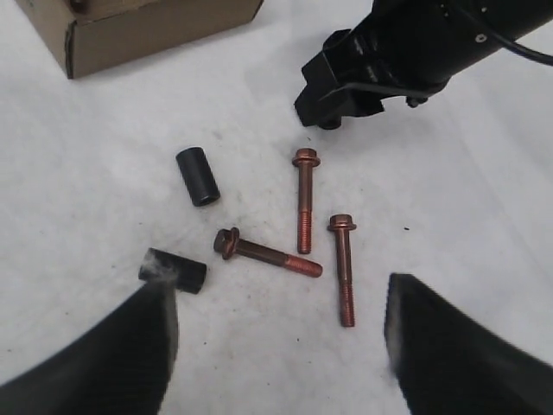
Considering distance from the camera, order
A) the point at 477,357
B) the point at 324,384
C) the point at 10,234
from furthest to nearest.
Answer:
the point at 324,384
the point at 10,234
the point at 477,357

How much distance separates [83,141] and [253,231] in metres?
0.114

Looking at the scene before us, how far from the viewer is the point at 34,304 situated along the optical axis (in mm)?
211

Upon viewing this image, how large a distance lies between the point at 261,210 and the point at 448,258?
0.529 feet

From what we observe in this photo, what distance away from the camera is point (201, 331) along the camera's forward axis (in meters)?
0.240

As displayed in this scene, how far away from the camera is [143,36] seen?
262 mm

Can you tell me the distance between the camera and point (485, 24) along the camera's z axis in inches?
8.09

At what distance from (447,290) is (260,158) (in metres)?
0.175

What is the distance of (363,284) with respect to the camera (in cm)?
29.6

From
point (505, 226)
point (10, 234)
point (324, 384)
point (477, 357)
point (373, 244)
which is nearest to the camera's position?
point (477, 357)

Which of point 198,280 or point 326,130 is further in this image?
point 326,130

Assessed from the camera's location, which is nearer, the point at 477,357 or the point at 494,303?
the point at 477,357

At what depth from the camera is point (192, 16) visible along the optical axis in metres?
0.279

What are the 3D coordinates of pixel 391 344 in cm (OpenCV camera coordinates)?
(3.1, 4.2, 11.5)

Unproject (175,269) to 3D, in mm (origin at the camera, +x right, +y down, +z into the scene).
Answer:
(-55, 43, 230)

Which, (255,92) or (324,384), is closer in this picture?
(324,384)

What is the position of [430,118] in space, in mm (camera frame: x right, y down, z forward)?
(139, -65, 390)

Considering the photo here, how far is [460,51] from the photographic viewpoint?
224 millimetres

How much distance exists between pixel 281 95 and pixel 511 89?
11.17 inches

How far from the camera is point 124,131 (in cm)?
26.2

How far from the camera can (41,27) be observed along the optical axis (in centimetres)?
24.9

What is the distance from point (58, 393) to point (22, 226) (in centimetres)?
18.3

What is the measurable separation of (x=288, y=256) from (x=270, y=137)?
8.8 centimetres
